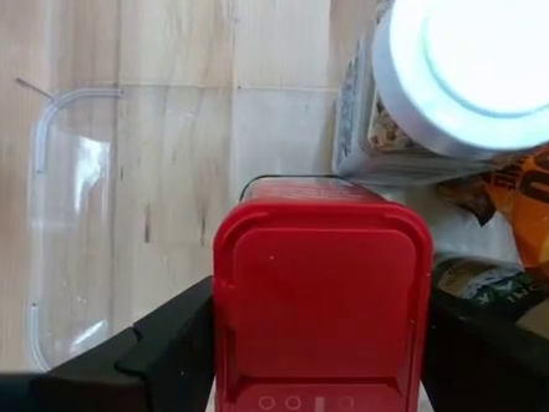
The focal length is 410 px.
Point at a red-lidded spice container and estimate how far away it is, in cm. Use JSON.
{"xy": [323, 310], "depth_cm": 8.4}
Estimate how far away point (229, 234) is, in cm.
8.2
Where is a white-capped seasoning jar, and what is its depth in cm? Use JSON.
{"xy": [497, 75], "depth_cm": 7.9}
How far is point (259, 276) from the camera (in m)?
0.082
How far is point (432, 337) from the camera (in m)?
0.089
